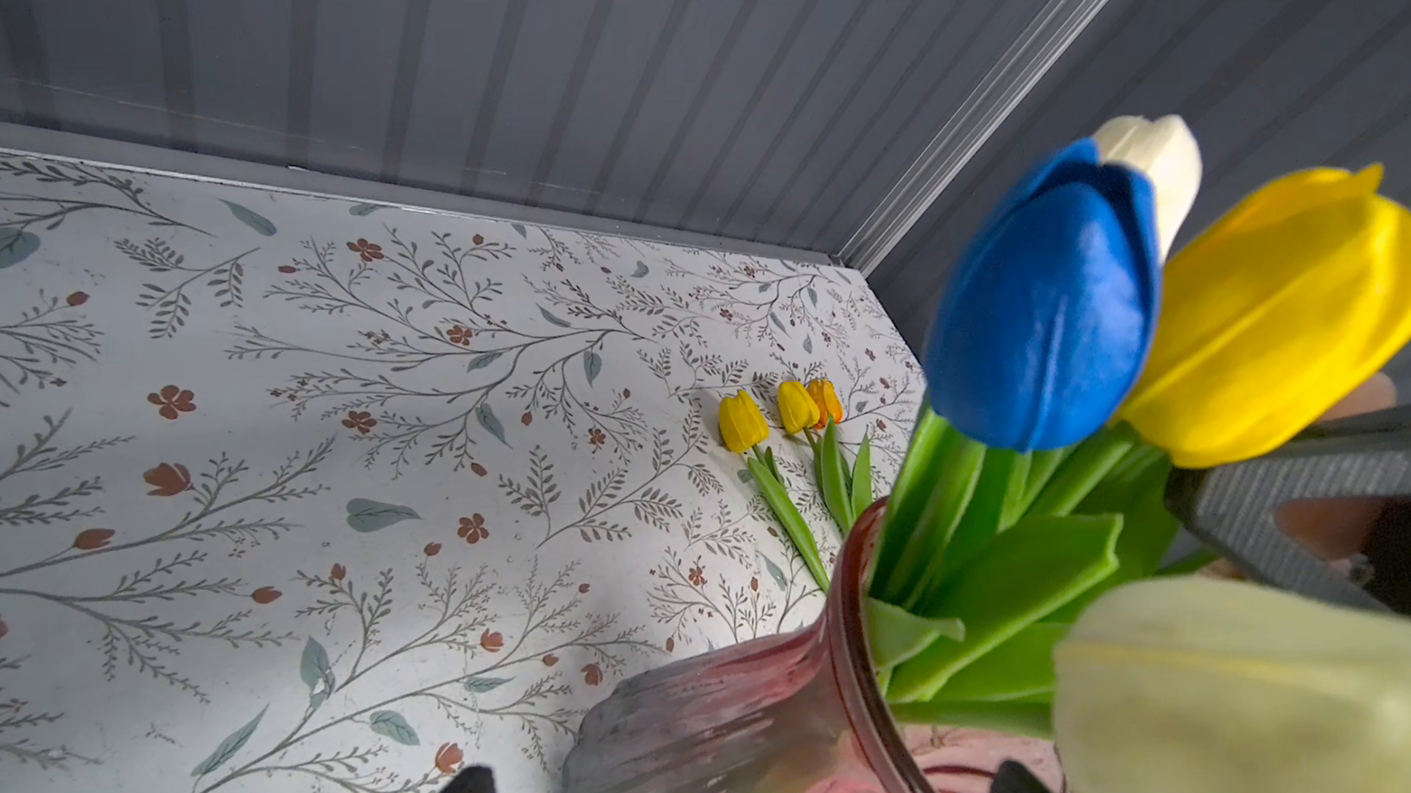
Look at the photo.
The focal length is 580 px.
Split the photo with one vertical cut so the vase and the blue tulip located at (1042, 333) land in different parts: is the blue tulip located at (1042, 333) in the left or right part? Answer: right
To crop this photo so the vase is cut out but the white tulip located at (1318, 761) stays in, which side should be trimmed: right or left? Answer: left
Which side edge of the frame is the white tulip located at (1318, 761) farthest from: left or right? Answer: left
